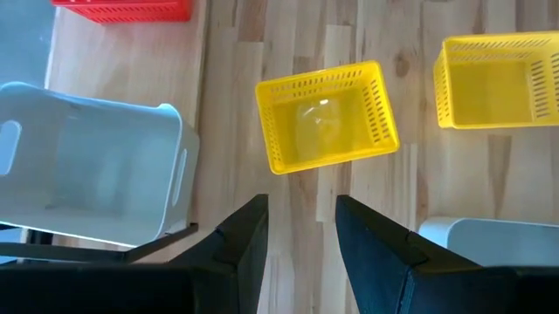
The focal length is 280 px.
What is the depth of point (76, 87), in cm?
35.7
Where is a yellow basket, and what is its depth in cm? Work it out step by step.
Location: (495, 71)
Edge pixels: (495, 35), (499, 126)
Size in the image = √((499 − 495)² + (126 − 35)²) = 91 px
Physical size ≈ 11.8 cm
Depth = focal length × physical size / size in the image = 280 × 11.8 / 91 = 36.3 cm
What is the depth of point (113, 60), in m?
0.359
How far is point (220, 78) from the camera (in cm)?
39.7
